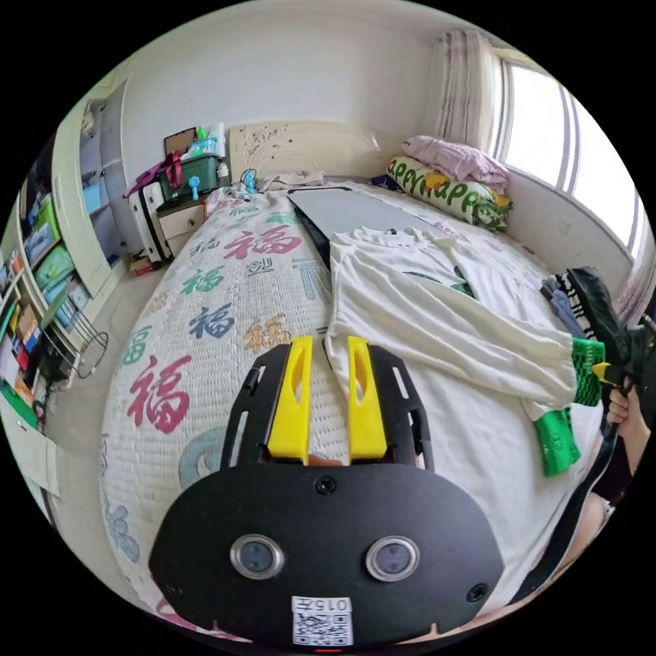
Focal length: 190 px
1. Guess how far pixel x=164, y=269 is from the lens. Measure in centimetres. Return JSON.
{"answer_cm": 139}
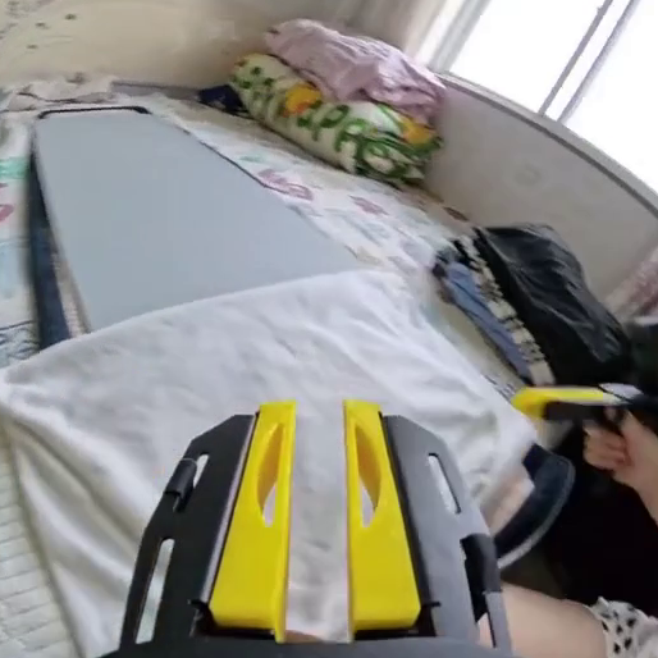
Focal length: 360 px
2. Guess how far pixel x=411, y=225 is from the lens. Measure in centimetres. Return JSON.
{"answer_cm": 121}
